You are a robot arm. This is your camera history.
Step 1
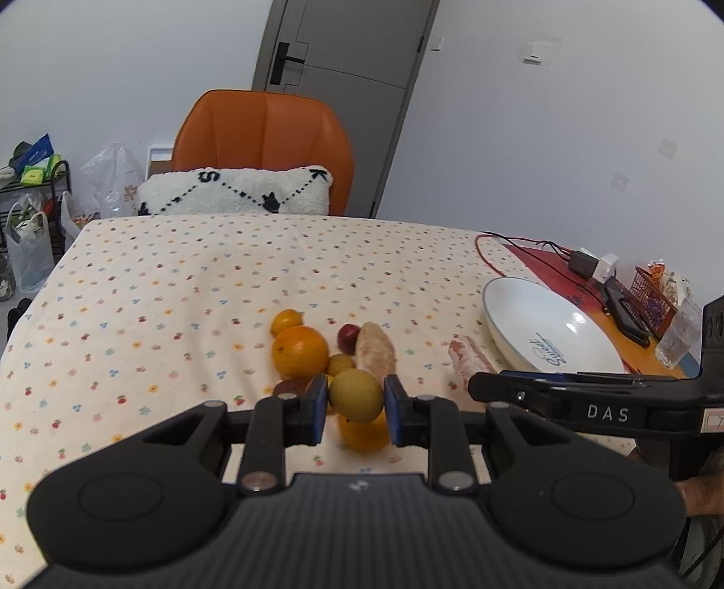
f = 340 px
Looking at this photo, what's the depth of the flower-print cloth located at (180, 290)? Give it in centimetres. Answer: 28.9 cm
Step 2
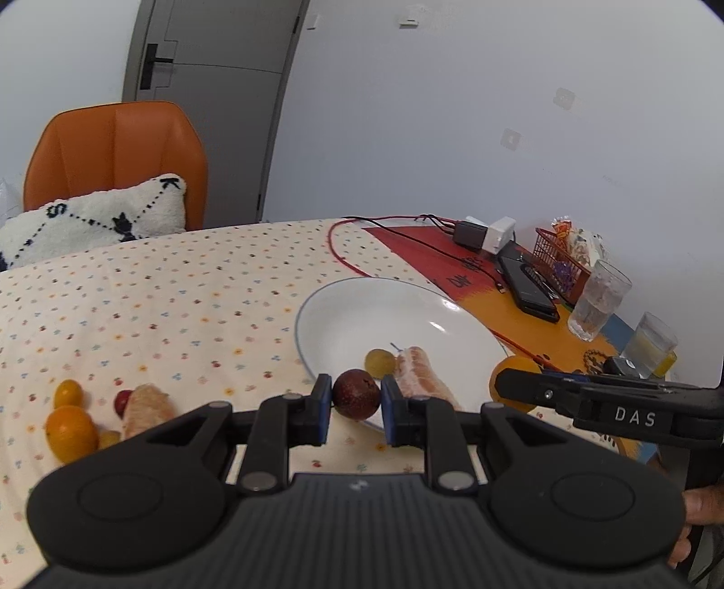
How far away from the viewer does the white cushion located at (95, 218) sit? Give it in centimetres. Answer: 52.2 cm
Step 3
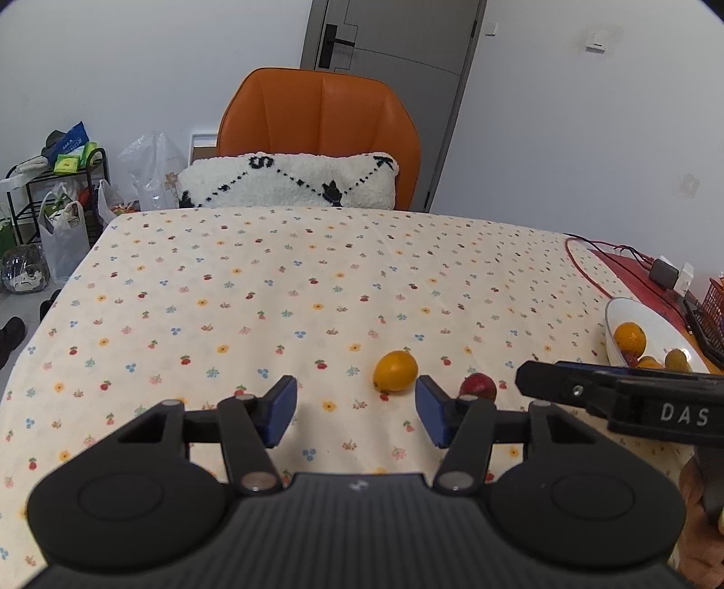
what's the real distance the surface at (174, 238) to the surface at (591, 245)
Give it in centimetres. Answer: 66.5 cm
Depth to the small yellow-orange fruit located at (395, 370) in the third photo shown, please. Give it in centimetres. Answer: 19.2 cm
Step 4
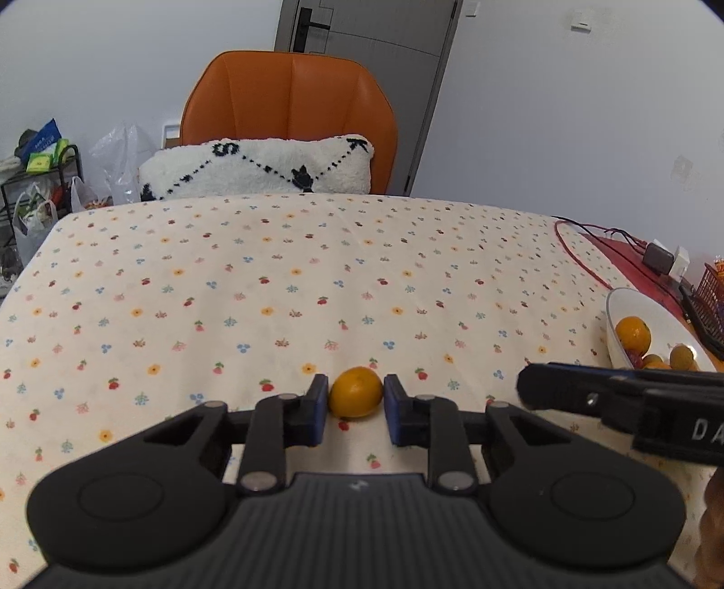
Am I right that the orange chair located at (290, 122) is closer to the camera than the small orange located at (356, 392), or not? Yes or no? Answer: No
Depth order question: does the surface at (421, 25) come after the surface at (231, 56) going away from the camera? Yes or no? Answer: Yes
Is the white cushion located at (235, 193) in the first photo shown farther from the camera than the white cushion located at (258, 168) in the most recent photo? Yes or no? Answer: Yes
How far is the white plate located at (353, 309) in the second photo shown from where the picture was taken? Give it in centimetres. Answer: 33.9 cm
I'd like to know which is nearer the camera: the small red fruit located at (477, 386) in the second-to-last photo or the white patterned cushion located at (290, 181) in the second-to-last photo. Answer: The small red fruit
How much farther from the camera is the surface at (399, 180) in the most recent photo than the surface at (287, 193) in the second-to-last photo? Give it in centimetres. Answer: 125.9 cm
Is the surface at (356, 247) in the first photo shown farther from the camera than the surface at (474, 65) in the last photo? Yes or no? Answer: No
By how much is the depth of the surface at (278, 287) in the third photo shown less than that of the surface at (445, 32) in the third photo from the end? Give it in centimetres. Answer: 55.3 cm
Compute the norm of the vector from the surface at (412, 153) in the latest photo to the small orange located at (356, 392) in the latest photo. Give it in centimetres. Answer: 187.9 cm
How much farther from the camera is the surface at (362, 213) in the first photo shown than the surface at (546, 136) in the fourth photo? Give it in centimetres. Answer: 110.7 cm
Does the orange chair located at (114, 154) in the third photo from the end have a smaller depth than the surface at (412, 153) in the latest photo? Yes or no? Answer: Yes
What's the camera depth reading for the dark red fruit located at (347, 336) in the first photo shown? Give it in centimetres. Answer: 27.1 cm
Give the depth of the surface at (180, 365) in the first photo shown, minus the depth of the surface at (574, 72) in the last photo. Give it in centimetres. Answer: -54.4 cm
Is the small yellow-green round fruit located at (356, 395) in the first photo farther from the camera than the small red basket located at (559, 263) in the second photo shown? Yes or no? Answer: No
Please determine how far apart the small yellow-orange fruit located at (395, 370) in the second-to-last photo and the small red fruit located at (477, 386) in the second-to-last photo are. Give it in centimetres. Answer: 5.2 cm
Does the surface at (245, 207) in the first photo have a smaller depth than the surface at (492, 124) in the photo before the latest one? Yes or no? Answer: Yes
